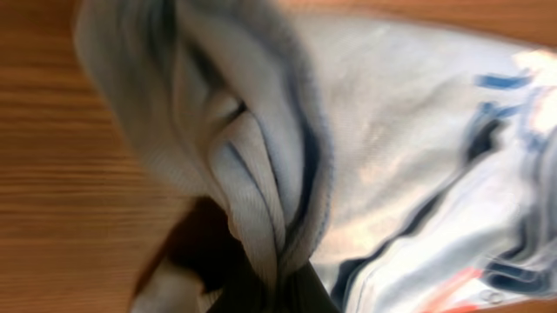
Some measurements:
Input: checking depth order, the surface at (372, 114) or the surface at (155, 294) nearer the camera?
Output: the surface at (372, 114)
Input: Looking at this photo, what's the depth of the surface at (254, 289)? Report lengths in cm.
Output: 6.3 centimeters
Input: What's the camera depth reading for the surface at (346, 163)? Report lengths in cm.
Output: 15.0 centimeters
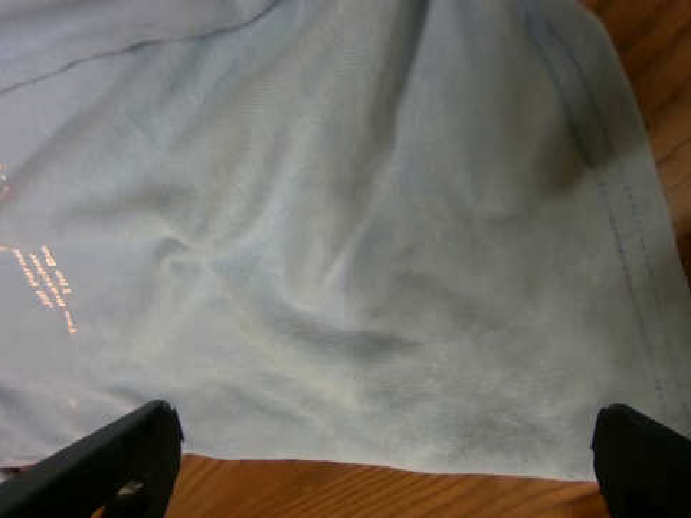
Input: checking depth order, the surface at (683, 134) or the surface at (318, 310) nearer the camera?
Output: the surface at (683, 134)
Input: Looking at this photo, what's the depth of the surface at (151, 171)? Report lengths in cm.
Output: 17.5 centimeters
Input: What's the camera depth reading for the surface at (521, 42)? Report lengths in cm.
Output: 11.8 centimeters
